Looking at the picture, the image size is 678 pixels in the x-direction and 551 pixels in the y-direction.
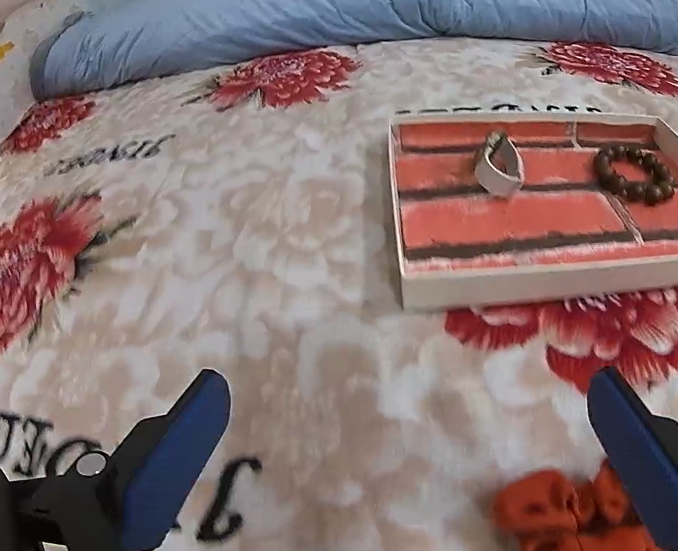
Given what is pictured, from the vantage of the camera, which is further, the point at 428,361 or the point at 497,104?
the point at 497,104

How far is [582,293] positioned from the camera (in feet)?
0.89

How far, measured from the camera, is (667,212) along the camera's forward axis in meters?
0.32

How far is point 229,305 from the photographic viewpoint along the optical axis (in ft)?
1.05

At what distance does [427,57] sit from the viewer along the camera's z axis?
65.2cm

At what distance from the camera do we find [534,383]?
0.788ft

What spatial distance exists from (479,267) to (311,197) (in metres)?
0.17

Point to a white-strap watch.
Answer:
(501, 168)

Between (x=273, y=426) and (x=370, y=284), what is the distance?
4.93 inches

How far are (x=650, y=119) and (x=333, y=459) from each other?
492mm

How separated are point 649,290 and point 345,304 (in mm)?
231

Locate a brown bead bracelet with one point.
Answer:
(632, 173)

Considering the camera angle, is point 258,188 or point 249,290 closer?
point 249,290

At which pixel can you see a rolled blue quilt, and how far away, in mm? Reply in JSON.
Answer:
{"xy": [427, 5], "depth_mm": 688}

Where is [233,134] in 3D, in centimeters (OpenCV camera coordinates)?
(-13.9, -17.8, 53.2)

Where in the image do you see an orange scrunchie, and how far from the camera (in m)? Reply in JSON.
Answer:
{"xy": [576, 536], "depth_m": 0.142}

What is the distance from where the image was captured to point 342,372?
0.883 ft

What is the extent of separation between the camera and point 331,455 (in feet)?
0.76

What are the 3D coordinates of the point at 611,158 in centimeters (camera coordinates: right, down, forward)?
(27.7, -11.9, 37.7)

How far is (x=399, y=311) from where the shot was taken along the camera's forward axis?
297mm

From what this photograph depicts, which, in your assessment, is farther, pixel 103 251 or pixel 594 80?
pixel 594 80

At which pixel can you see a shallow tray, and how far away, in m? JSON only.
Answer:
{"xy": [576, 287], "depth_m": 0.268}
